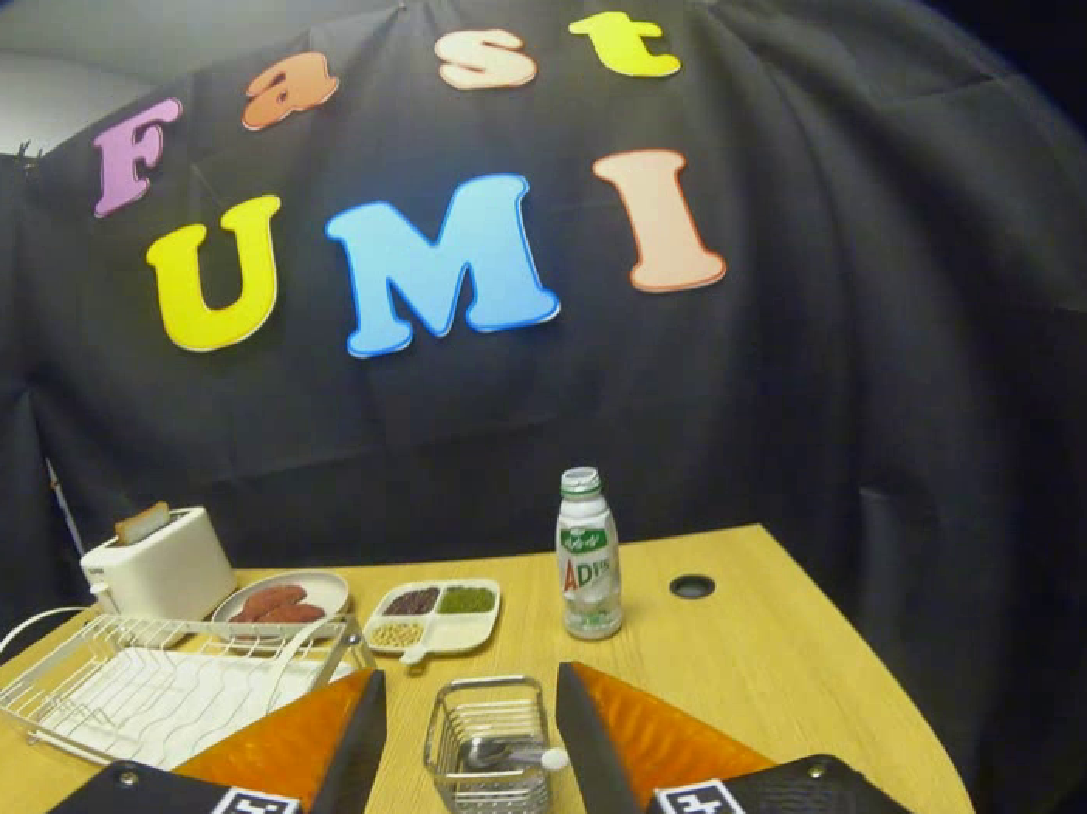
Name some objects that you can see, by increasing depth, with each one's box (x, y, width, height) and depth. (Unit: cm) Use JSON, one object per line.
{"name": "white green bottle", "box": [556, 467, 66, 174], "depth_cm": 46.3}
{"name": "white divided plate", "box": [364, 579, 138, 76], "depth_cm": 53.3}
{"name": "white toaster", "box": [81, 508, 156, 113], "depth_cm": 61.6}
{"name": "white divided plate", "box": [211, 569, 139, 53], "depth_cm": 68.3}
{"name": "blue letter M", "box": [324, 173, 237, 184], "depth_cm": 71.2}
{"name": "yellow letter U", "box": [147, 195, 133, 158], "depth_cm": 78.7}

